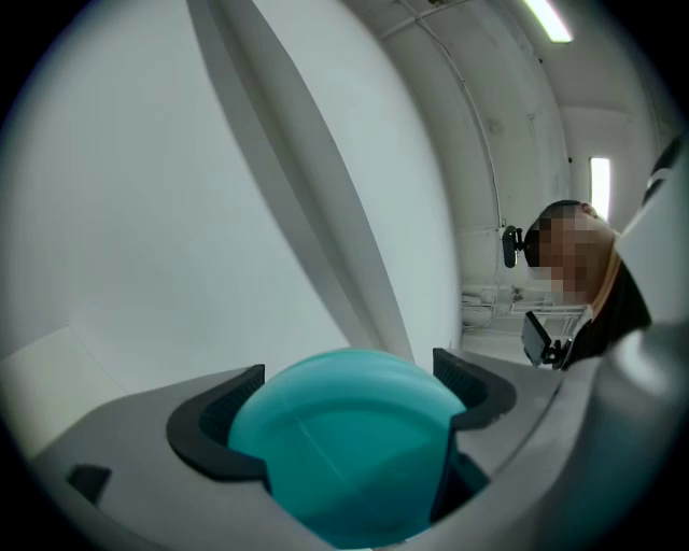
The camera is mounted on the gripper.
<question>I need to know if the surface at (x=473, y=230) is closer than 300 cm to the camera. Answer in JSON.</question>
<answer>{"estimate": true}</answer>
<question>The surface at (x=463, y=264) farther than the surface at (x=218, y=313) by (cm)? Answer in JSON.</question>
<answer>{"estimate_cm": 153.9}</answer>
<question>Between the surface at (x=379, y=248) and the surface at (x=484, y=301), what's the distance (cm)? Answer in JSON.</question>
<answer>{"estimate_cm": 237.2}</answer>
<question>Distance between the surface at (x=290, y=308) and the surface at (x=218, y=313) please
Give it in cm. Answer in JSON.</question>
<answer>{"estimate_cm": 19.1}</answer>
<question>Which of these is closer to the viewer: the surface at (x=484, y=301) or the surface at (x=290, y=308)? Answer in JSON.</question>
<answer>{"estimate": "surface at (x=290, y=308)"}</answer>
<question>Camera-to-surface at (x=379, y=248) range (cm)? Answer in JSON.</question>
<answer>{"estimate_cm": 46.3}</answer>
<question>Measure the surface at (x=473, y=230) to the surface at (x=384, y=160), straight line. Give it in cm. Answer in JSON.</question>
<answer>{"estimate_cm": 164.3}</answer>
